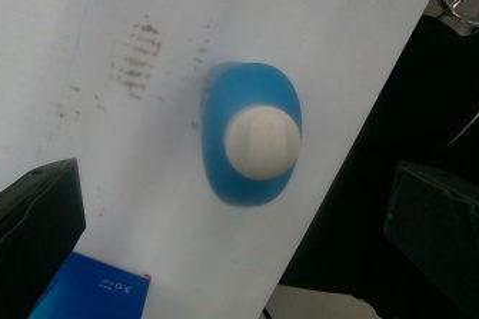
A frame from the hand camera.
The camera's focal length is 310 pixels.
Which of the image's two halves, right or left, should you print if you want the part of the blue box @ (92, 291) in the print?
[A] left
[B] right
A

If the camera swivels sideways, in which direction, right or left, is the blue box @ (92, 291) lost before it is ever centred?
[A] right
[B] left
A

